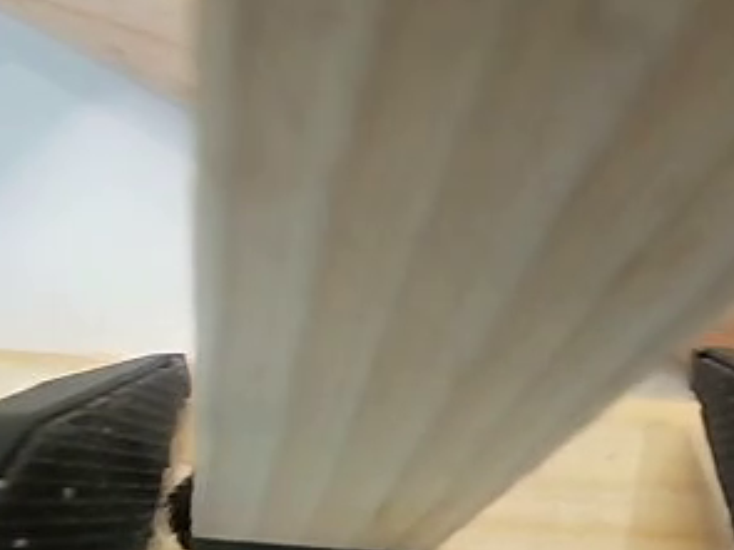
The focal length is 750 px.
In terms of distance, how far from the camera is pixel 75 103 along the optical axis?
166 millimetres

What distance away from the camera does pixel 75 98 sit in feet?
0.55

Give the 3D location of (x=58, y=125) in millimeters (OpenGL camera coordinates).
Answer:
(-62, 30, -160)

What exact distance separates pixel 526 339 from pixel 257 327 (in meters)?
0.02

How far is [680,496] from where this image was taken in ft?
0.30

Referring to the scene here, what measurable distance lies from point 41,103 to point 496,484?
0.450 ft

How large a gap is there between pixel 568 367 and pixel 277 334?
0.063ft

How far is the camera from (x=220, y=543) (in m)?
0.09

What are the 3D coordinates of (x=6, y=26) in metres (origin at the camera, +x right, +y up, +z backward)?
(-0.082, 0.056, -0.183)

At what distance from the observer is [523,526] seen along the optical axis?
0.09 meters

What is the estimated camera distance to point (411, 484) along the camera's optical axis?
0.07 meters

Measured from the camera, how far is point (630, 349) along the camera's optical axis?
0.05 metres

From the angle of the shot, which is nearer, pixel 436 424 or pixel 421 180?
pixel 421 180

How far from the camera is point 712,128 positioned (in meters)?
0.03

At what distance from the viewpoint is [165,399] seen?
9.3 cm

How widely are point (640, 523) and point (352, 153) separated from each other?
0.241ft

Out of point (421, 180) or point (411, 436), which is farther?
point (411, 436)

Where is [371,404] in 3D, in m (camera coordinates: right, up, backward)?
(0.000, -0.010, -0.055)
